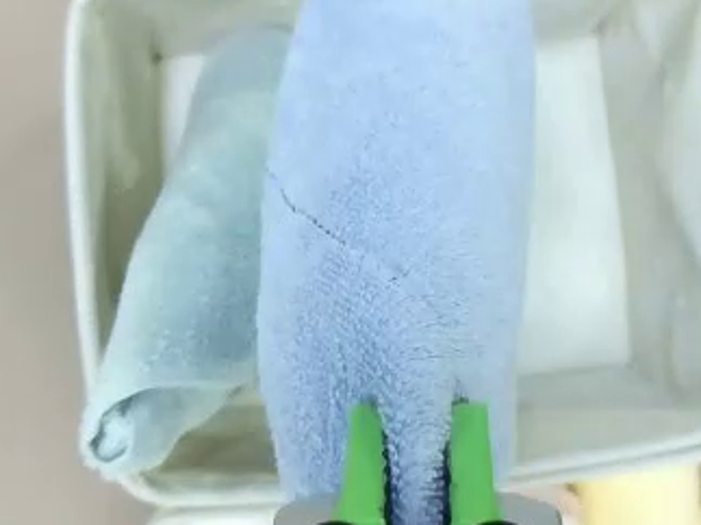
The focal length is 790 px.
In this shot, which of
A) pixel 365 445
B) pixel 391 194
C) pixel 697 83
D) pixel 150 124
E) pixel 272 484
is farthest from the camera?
pixel 150 124

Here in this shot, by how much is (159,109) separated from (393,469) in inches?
12.83

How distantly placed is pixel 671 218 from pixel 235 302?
0.731 ft

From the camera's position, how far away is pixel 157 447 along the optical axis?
241 millimetres

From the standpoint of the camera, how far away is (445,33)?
0.534ft

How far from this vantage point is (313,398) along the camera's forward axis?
6.17 inches

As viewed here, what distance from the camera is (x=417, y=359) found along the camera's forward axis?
0.147m

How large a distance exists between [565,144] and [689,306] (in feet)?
0.400

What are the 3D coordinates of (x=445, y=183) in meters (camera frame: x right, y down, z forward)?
(0.019, -0.016, 0.157)

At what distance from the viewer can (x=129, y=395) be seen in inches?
9.14

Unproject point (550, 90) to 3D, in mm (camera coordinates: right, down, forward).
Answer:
(113, -98, 430)

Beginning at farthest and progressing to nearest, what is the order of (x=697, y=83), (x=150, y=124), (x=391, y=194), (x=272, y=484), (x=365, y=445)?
1. (x=150, y=124)
2. (x=697, y=83)
3. (x=272, y=484)
4. (x=391, y=194)
5. (x=365, y=445)

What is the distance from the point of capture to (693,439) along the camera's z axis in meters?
0.304

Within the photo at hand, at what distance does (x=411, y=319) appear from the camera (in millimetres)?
149

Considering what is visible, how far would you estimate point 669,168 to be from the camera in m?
0.365

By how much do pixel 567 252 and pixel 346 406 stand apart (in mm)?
309

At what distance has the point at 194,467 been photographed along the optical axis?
0.321m

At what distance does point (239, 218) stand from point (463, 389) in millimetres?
173

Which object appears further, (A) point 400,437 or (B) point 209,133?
(B) point 209,133

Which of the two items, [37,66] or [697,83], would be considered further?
[37,66]

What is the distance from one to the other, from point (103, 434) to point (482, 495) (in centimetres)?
14.9

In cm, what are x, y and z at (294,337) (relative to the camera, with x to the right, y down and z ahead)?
(-1.2, 1.6, 16.3)
